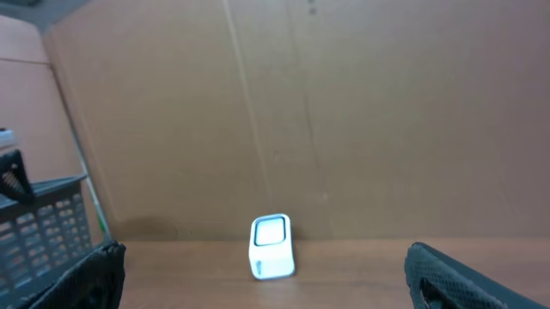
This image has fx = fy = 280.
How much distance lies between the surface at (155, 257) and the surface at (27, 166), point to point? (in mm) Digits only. 546
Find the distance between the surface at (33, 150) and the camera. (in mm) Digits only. 926
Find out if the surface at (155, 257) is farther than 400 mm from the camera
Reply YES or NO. YES
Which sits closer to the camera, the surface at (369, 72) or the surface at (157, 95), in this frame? surface at (369, 72)
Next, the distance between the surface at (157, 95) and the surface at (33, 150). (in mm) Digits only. 509
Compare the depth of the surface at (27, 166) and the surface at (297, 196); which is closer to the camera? surface at (297, 196)
